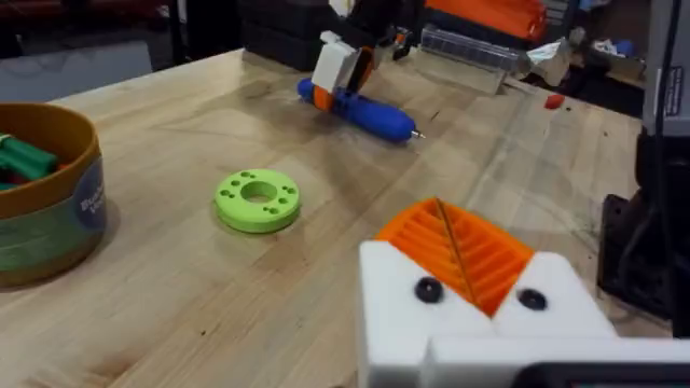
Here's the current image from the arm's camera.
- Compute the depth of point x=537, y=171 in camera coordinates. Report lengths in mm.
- Roughly 580 mm from the viewpoint.
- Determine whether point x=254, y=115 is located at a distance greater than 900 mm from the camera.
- no
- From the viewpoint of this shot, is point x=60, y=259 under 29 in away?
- yes
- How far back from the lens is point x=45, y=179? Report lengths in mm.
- 268 mm or so.
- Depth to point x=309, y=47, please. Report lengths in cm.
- It's 73 cm away.
